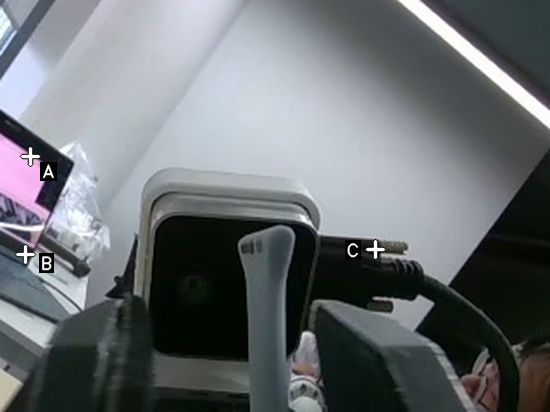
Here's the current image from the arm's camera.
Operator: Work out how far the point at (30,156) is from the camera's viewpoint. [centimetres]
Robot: About 134.6 centimetres
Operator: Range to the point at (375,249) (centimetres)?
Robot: About 17.9 centimetres
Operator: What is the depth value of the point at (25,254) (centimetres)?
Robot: About 135.7 centimetres
